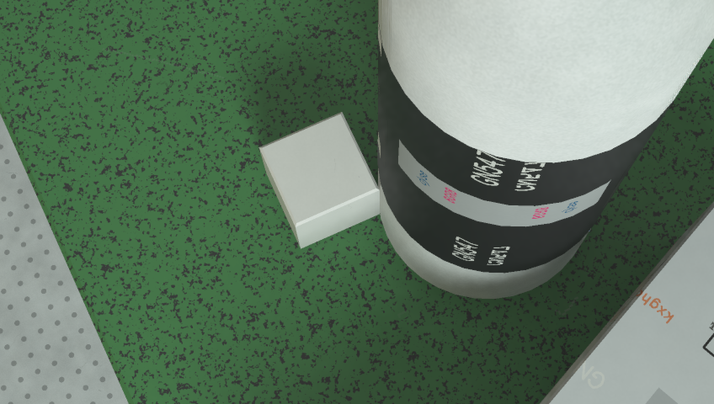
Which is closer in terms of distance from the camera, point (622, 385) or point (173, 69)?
point (622, 385)

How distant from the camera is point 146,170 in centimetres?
43.5

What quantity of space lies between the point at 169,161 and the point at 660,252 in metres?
0.18

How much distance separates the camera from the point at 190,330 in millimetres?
418

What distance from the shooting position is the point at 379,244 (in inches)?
16.77

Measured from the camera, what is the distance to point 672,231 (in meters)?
0.43

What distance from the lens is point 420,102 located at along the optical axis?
0.902 ft

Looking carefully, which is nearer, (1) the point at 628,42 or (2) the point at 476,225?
(1) the point at 628,42

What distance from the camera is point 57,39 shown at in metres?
0.45

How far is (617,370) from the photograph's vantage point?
1.123 feet

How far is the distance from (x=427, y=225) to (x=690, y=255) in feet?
0.25

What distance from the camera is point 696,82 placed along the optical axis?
44.1 cm

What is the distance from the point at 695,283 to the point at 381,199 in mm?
107

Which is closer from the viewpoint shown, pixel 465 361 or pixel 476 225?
pixel 476 225

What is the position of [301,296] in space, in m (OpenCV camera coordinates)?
(-0.020, 0.033, 0.421)

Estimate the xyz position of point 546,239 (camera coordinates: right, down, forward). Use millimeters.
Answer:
(55, 11, 347)

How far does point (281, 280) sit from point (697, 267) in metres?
0.14
